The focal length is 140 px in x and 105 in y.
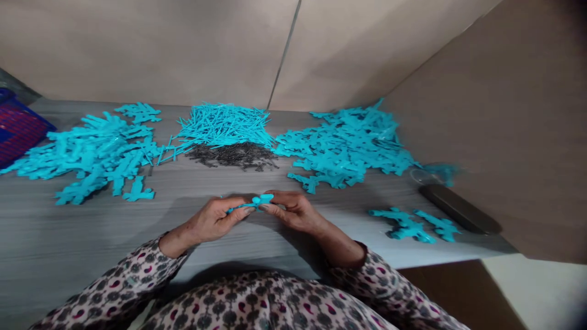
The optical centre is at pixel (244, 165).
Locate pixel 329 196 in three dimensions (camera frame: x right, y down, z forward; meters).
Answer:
(0.207, 0.101, 0.347)

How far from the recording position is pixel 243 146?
1.369 feet

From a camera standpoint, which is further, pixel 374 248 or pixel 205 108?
pixel 205 108

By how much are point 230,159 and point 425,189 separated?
1.727 ft

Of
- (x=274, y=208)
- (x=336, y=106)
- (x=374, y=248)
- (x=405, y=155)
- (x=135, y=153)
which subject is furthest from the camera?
(x=336, y=106)

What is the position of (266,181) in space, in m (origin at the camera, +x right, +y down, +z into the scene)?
(0.056, 0.054, 0.359)

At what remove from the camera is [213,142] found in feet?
1.378

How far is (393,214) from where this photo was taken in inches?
12.57

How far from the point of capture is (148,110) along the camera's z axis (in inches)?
19.43

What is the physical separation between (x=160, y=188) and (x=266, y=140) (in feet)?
1.087

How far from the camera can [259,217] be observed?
301mm

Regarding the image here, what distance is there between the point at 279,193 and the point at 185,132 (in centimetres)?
36.7

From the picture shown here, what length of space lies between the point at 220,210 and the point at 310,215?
13.5 cm

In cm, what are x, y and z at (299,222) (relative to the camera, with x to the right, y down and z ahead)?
(8.3, 11.4, 21.4)

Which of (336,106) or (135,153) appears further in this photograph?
(336,106)

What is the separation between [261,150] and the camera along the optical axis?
418 millimetres

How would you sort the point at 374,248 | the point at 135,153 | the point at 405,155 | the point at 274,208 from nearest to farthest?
1. the point at 274,208
2. the point at 374,248
3. the point at 135,153
4. the point at 405,155

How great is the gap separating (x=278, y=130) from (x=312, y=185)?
347 millimetres

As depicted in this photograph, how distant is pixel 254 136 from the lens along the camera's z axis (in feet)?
1.432

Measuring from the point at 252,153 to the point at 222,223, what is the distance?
258 mm

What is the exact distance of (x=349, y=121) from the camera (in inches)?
20.18

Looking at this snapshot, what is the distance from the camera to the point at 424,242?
11.74 inches

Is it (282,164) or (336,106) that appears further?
(336,106)
